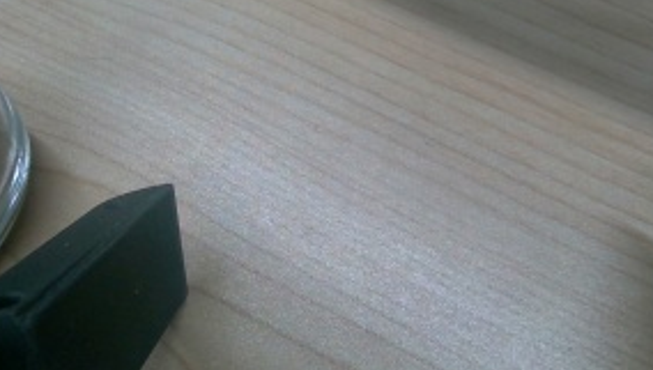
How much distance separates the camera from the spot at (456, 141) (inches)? 5.2
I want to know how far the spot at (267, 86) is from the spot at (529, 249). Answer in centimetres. 8.5
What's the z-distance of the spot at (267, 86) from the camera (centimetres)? 14.7
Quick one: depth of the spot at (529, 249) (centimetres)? 11.8
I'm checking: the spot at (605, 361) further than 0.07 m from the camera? Yep.
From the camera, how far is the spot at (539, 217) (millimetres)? 121
